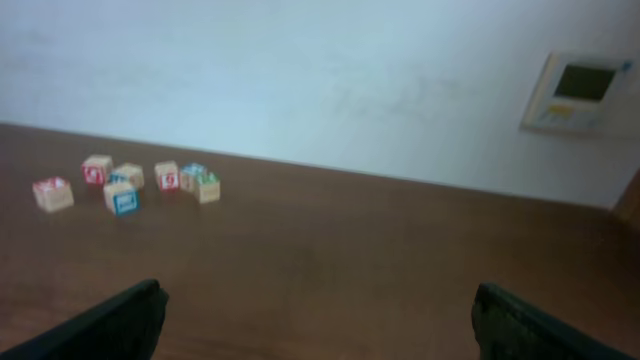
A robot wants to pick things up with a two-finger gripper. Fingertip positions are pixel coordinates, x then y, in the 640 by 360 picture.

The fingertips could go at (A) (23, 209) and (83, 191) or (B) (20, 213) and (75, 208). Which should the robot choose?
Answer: A

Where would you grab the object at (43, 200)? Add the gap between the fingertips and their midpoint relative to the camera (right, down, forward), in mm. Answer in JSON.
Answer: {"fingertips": [[26, 205], [81, 194]], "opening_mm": 59, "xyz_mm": [-350, 28, 430]}

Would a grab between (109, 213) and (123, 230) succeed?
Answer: No

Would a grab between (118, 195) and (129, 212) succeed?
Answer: Yes

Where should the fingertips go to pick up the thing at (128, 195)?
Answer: [[90, 207], [153, 200]]

